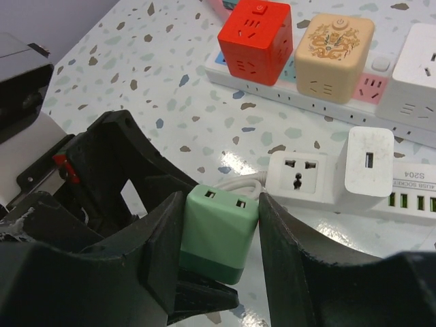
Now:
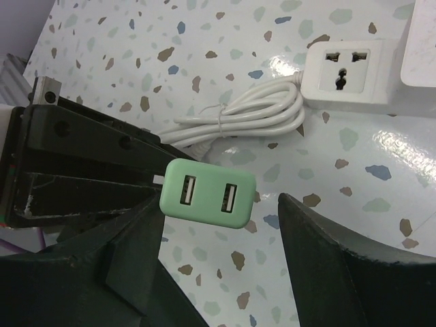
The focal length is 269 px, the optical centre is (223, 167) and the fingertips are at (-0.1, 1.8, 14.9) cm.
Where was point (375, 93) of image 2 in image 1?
[324, 195]
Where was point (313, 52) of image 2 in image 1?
[275, 158]
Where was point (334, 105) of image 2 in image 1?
[292, 202]
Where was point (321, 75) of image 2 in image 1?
[281, 177]
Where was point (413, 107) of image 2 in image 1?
[353, 207]
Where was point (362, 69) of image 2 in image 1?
[313, 175]
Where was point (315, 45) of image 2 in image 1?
[276, 153]
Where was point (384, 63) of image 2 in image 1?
[329, 172]
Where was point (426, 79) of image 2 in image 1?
[362, 189]
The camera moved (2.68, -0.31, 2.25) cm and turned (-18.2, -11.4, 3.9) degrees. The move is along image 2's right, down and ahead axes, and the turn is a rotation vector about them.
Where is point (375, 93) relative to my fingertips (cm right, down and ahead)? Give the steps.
Match in image 1: (324, 195)
Lens distortion: small, but the point shifts too little to triangulate reliably
Depth ≈ 19.7 cm
Right of the camera ≈ 11.3 cm
Down from the camera ≈ -5.5 cm
From the fingertips = (right, down, depth) - fingertips = (11.3, -5.5, 19.7) - (-0.1, 1.8, 14.9) = (11.4, -7.3, 4.8) cm
If I closed now, would that point be between the fingertips? no
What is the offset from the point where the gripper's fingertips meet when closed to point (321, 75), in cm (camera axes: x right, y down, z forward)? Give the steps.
Match in image 1: (281, 177)
Lens distortion: small
Without the rotation = (281, 177) rotated by (18.2, 11.4, -3.9) degrees = (342, 80)
Parallax in x = 342 - 321 = 21 px
Pixels from centre = 342 - 223 = 119 px
Depth = (focal length × move right - pixels from centre × move ahead) / parallax = (269 × 2.68 - 119 × 2.25) / 21 = (720.92 - 267.75) / 21 = 453.17 / 21 = 21.6 cm
Right of the camera = (x - centre x) × depth / focal length = (321 - 223) × 21.6 / 269 = 7.9 cm
Down from the camera = (y - centre y) × depth / focal length = (75 - 167) × 21.6 / 269 = -7.4 cm
From the fingertips = (right, down, depth) - fingertips = (7.9, -7.4, 21.6) - (-0.1, 1.8, 14.9) = (8.0, -9.2, 6.7) cm
If I closed now, would that point be between the fingertips? no
